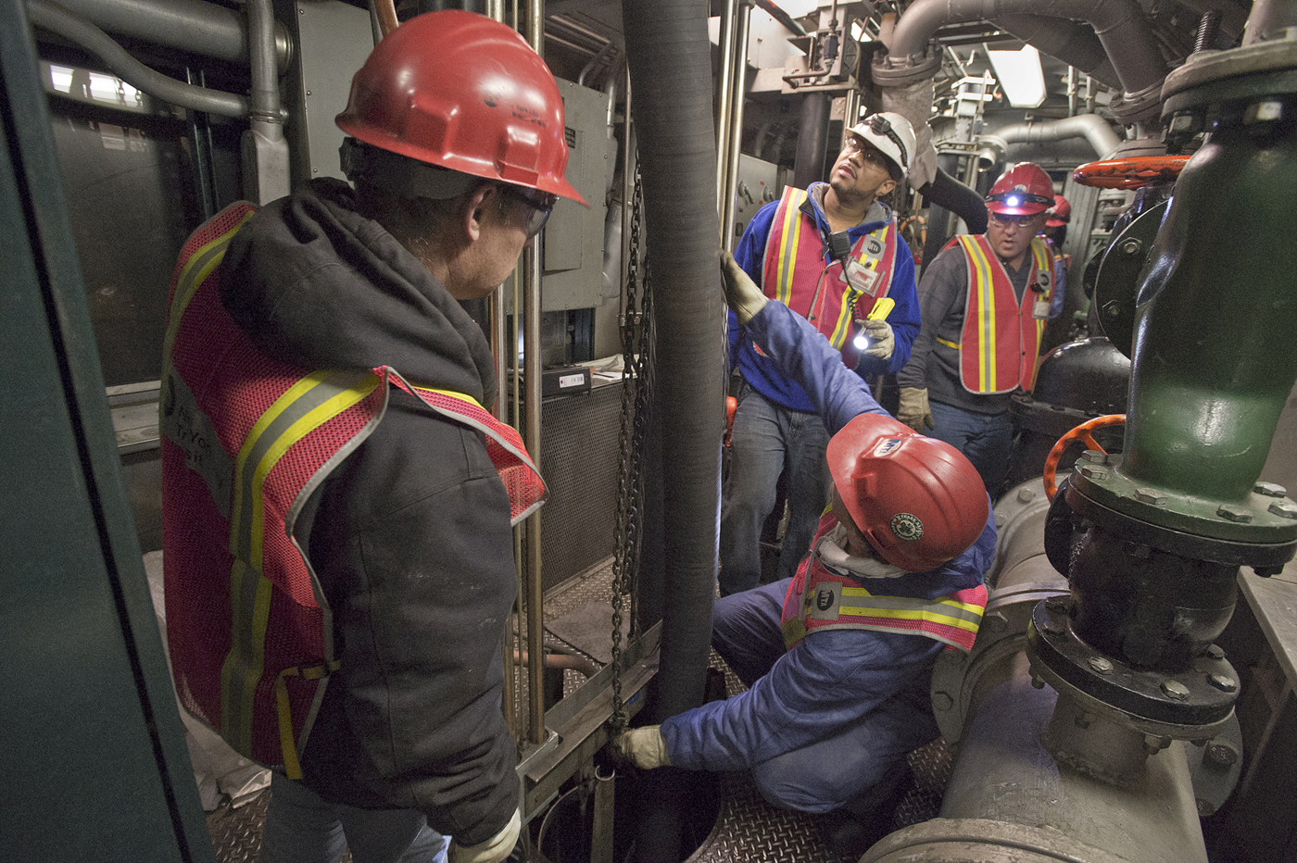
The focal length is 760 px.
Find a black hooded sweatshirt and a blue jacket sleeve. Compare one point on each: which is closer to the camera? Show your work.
Black hooded sweatshirt: pixel (392, 518), depth ≈ 78.9 cm
Blue jacket sleeve: pixel (798, 698), depth ≈ 143.5 cm
Compare the depths: 78.9 < 143.5
Closer to the camera: black hooded sweatshirt
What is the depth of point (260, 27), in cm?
141.5
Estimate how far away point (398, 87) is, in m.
0.887
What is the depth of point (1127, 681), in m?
0.909
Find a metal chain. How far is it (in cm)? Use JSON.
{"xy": [631, 444], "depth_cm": 147.6}
